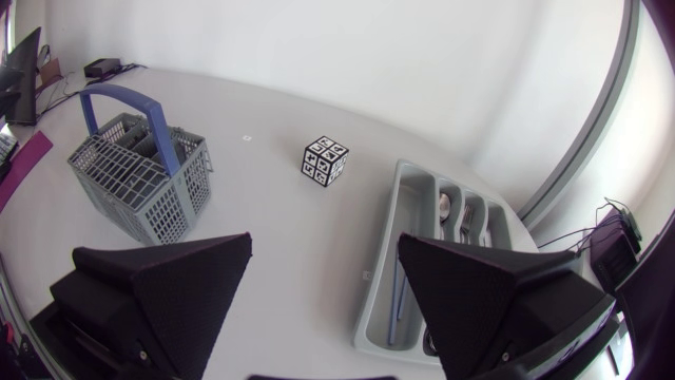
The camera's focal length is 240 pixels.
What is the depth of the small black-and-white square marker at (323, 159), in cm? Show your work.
Physical size: about 7.9 cm
Opposite edges: (312, 178), (334, 142)
Apparent size = sqrt((334 - 312)^2 + (178 - 142)^2) = 42 px
Depth = focal length * physical size / apparent size = 240 * 7.9 / 42 = 45.1 cm
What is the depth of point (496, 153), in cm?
66.7
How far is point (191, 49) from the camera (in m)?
0.676
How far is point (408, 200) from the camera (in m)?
0.470
